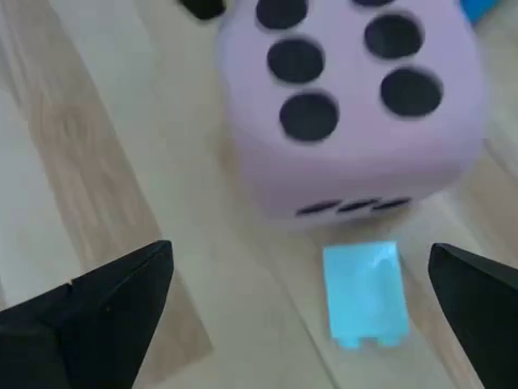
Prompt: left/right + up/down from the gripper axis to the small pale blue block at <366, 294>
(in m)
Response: 0.029 metres to the right and 0.035 metres down

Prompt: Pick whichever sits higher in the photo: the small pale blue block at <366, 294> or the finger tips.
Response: the finger tips

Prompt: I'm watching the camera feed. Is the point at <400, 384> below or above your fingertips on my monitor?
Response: below

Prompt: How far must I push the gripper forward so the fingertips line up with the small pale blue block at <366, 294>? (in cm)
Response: 2.9 centimetres

